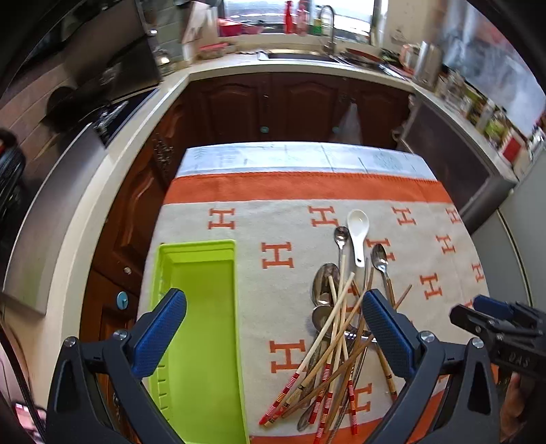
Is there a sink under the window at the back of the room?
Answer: Yes, a sink is set into the counter below the window.
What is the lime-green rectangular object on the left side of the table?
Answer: An empty plastic tray
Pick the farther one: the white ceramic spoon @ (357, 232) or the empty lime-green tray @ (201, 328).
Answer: The white ceramic spoon.
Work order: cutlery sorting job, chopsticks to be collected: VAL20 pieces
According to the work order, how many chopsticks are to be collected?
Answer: VAL20 pieces
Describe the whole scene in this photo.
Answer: A kitchen is seen from above, with a table covered by a patterned cloth in the middle. An empty tray and a loose pile of spoons and chopsticks lie on the table, and robot gripper parts with blue pads reach in from the bottom. Behind it, a pale counter curves around the room above dark wooden cabinets.
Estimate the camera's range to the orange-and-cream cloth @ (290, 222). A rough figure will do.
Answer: 35 centimetres.
